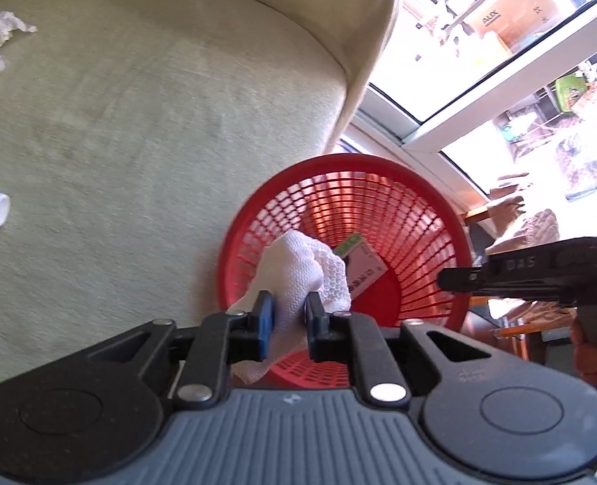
Query: Compare the depth of pixel column 173, row 272 and pixel column 413, row 264; which is closer to the camera? Reply in plain English.
Result: That would be pixel column 173, row 272.
Query: Compare the depth of pixel column 136, row 177 and pixel column 51, row 306; which is closer to the camera? Reply in plain English.
Result: That would be pixel column 51, row 306.
Query: Compare the depth of pixel column 563, row 93 and pixel column 344, row 220; which is closer to the camera? Reply in plain English.
Result: That would be pixel column 344, row 220.
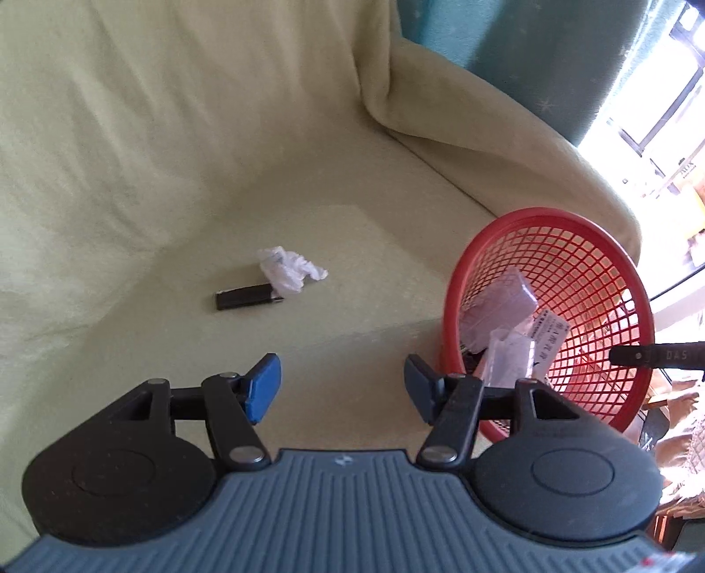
Query: Compare the depth of pixel column 358, row 62 and pixel column 398, row 362; which is closer to the camera? Reply in plain English.
Result: That would be pixel column 398, row 362.
Query: Compare the depth of pixel column 271, row 227 and pixel column 121, row 124; which is closer to the camera? Reply in plain English.
Result: That would be pixel column 121, row 124.
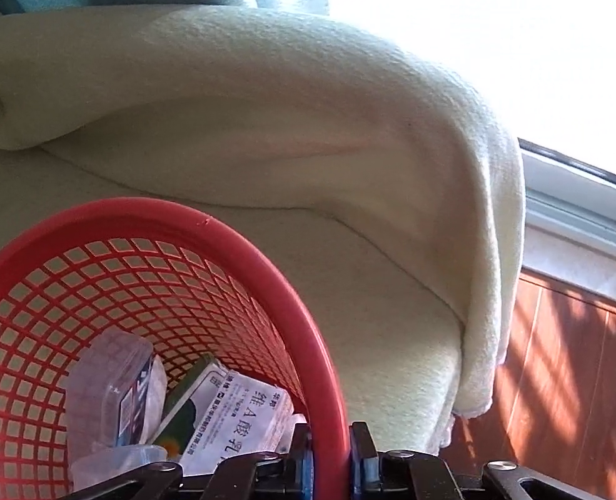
Query: Compare the depth of pixel column 231, row 153 and pixel column 214, row 62; which is closer to the camera? Reply in plain English.
Result: That would be pixel column 214, row 62.
Query: Compare the depth of pixel column 105, row 10 and pixel column 546, row 42; which is closer to the camera? Reply in plain English.
Result: That would be pixel column 105, row 10.
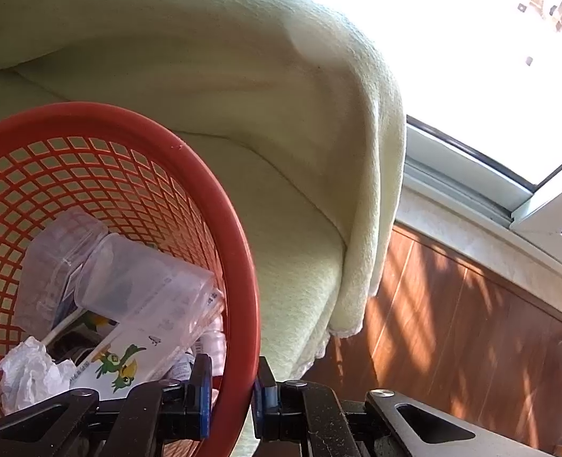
Query: Compare the depth of pixel column 406, row 0 and pixel column 403, row 144; which is closer to the camera? Reply in plain English.
Result: That would be pixel column 403, row 144.
Query: Compare the depth of pixel column 480, row 390 and pixel column 398, row 125; which is closer to the camera? Reply in plain English.
Result: That would be pixel column 398, row 125.
